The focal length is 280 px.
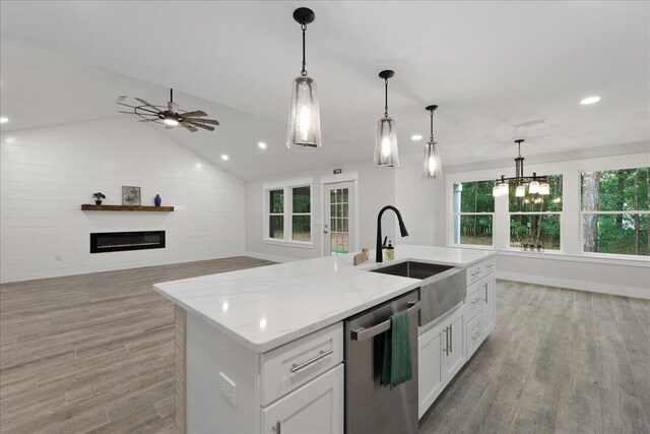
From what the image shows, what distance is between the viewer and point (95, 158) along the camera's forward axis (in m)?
6.32

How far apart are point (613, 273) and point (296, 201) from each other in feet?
20.4

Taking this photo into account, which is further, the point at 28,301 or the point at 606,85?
the point at 28,301

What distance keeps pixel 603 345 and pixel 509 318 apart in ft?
2.75

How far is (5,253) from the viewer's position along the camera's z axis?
528 centimetres

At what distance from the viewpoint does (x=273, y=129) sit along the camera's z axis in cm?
519

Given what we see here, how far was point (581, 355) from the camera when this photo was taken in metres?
2.57

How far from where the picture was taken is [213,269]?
6504 millimetres

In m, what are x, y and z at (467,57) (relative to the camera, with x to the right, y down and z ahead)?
(1.02, -1.14, 2.02)

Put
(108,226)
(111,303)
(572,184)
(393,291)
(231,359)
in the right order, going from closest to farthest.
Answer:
1. (231,359)
2. (393,291)
3. (111,303)
4. (572,184)
5. (108,226)

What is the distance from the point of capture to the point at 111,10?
5.15 ft

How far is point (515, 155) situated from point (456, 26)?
4385mm

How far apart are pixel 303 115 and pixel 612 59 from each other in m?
2.30

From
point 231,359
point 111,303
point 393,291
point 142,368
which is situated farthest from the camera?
point 111,303

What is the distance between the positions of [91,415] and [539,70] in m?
3.99

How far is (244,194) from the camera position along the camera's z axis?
8.84m

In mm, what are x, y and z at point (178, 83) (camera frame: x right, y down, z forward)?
(-1281, -1161, 2465)

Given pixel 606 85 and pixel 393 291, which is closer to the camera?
pixel 393 291

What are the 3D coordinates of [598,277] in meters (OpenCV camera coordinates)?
(4.46, 0.99, 4.60)

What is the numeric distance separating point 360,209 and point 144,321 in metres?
4.01

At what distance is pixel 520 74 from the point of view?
2.25m

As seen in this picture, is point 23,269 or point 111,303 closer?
point 111,303

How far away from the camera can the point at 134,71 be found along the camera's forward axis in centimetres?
227
